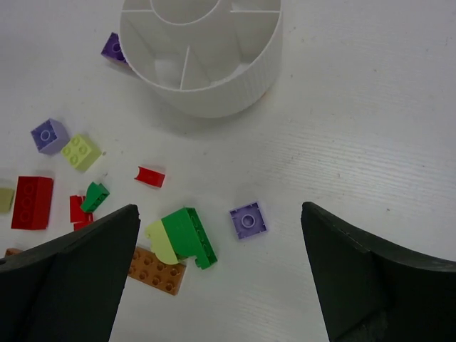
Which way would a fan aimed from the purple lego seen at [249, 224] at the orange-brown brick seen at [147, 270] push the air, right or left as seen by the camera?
left

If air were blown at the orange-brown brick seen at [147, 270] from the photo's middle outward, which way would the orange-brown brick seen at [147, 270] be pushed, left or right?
left

